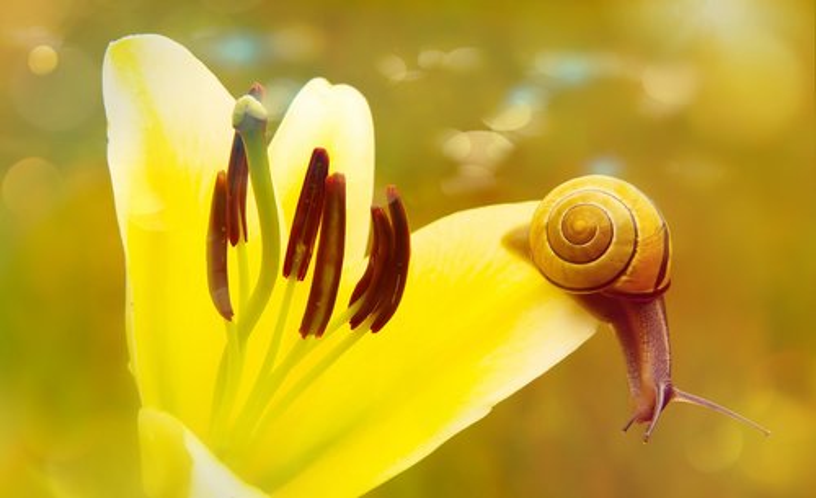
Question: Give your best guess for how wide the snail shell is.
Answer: Close to 2.2 cm.

